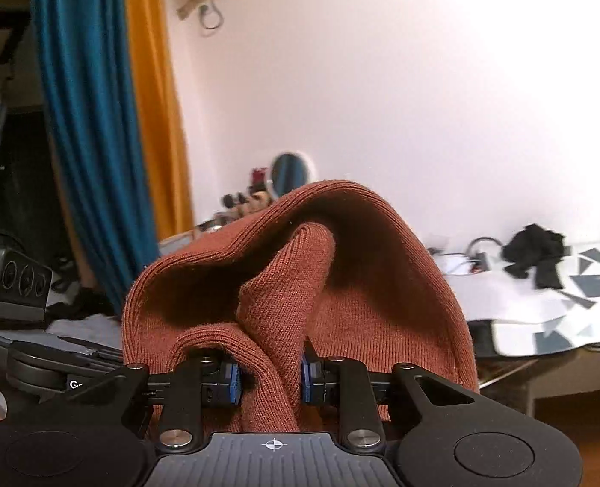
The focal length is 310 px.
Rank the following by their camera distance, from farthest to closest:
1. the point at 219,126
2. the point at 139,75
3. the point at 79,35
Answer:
the point at 219,126 → the point at 139,75 → the point at 79,35

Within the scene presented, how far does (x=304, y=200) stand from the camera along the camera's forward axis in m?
0.110

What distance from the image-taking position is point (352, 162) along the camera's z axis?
120.5 centimetres

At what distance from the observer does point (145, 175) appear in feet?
3.220

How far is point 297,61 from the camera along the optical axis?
1.168m

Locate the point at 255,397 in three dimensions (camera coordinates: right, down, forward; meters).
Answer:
(-0.013, 0.048, 0.091)

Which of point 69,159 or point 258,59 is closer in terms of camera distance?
point 69,159

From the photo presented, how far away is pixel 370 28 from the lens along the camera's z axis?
0.998m

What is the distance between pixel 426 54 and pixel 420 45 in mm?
45

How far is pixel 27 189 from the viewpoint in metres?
1.638

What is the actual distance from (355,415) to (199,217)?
1411 mm

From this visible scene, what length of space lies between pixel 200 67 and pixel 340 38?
28.35 inches

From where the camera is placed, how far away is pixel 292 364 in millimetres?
97

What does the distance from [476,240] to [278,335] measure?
1146 millimetres

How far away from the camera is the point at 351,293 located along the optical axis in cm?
13.3

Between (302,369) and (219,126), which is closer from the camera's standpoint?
(302,369)

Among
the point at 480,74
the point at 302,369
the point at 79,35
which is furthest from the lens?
the point at 480,74

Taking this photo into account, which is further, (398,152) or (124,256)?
(398,152)

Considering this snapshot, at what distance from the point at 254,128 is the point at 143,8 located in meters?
0.815

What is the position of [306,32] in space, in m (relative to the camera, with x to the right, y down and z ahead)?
(0.047, -0.872, 1.108)

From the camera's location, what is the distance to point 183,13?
1.284 m

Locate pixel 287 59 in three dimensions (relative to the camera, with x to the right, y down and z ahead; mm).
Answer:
(-35, -773, 1181)

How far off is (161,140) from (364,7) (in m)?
0.998
